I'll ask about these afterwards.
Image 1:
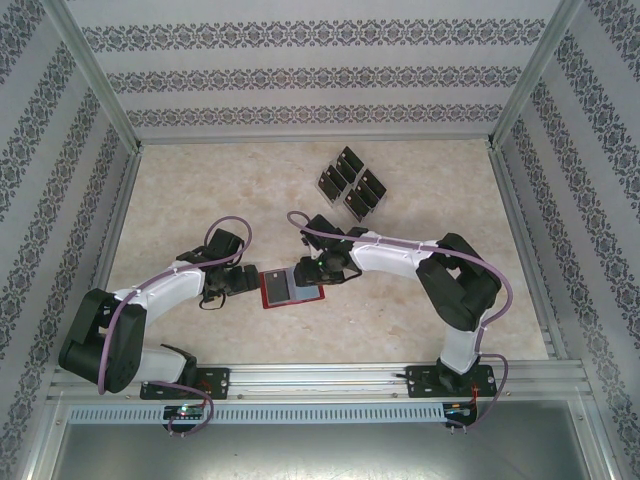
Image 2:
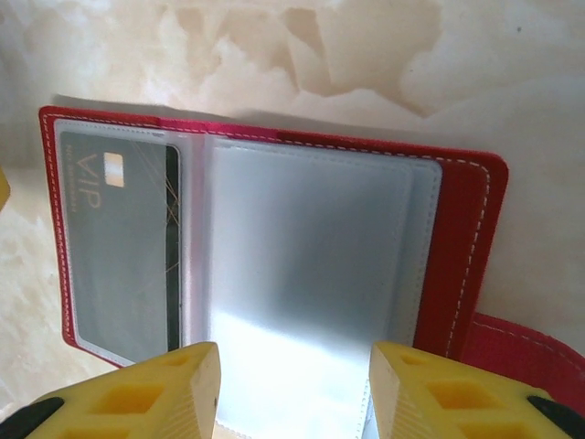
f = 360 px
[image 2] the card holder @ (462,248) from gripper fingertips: 2.0 inches.
